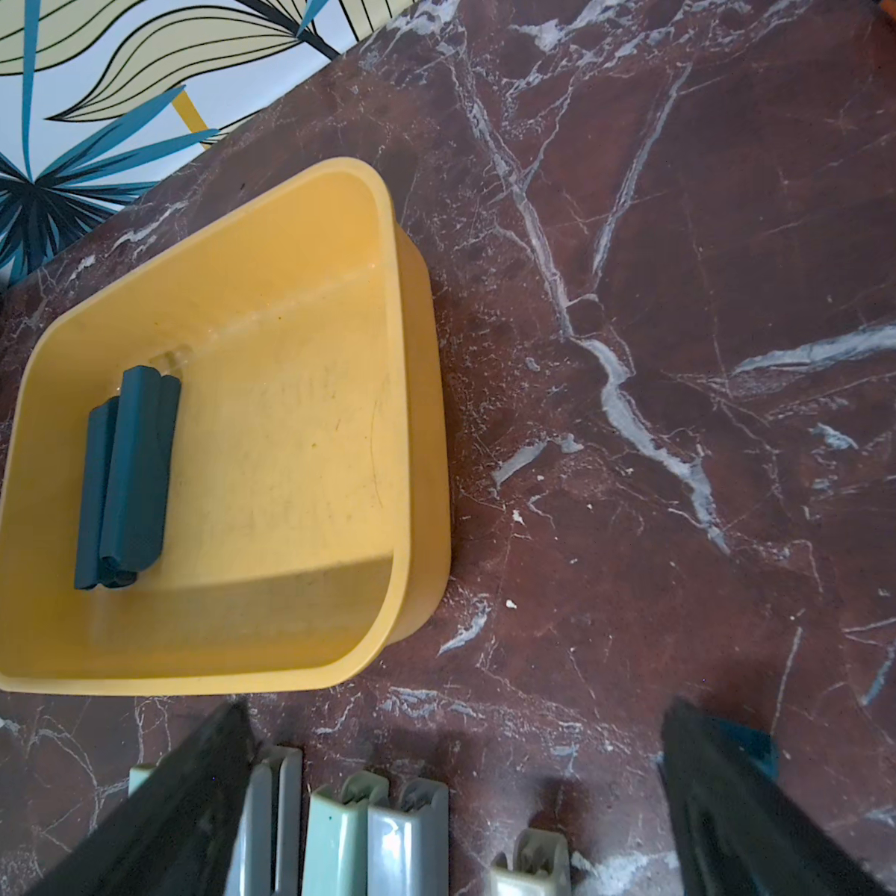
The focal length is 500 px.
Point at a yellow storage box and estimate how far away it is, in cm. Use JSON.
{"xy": [281, 309], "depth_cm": 36.8}
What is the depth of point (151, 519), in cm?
37.6
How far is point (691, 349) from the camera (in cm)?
23.5
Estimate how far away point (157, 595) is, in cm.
37.3
